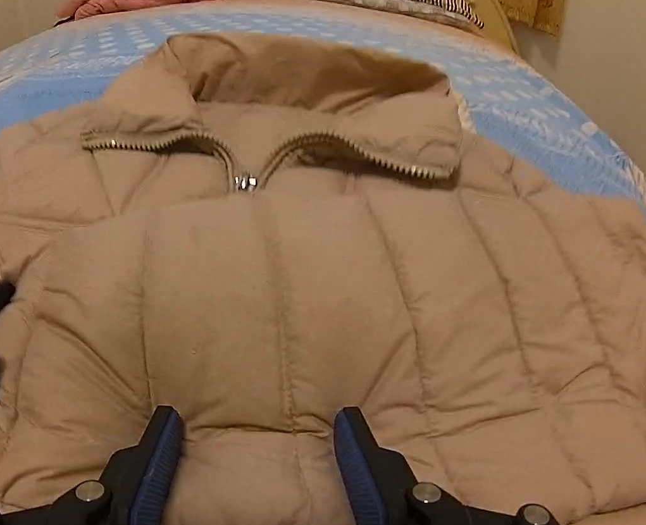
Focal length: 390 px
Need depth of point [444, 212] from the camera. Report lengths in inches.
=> About 7.2in.
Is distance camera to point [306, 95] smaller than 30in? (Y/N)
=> Y
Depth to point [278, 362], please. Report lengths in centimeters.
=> Looks like 11.3cm.
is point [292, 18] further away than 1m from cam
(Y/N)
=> N
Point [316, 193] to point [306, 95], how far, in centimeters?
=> Best guess: 13.6cm.
